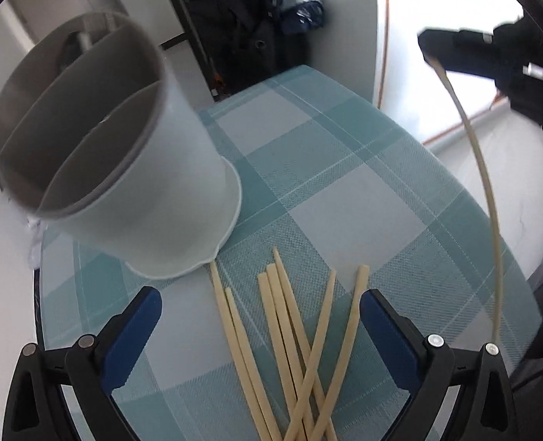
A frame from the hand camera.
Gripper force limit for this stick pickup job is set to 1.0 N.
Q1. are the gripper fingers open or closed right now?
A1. open

Q2. Depth-wise, which is further back, the teal checked tablecloth near 337,177 or the spot near 112,154?
A2. the teal checked tablecloth

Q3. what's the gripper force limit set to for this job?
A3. The gripper force limit is set to 1.0 N.

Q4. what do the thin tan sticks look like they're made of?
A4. wood or bamboo

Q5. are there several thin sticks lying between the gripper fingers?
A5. yes, several

